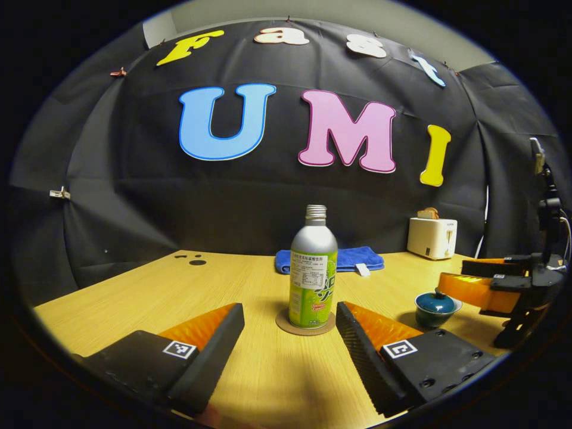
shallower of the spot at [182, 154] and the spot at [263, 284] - the spot at [263, 284]
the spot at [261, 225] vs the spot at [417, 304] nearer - the spot at [417, 304]
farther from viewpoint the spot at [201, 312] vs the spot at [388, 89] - the spot at [388, 89]
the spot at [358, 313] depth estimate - 0.116 m
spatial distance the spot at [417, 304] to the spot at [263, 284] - 0.323 m
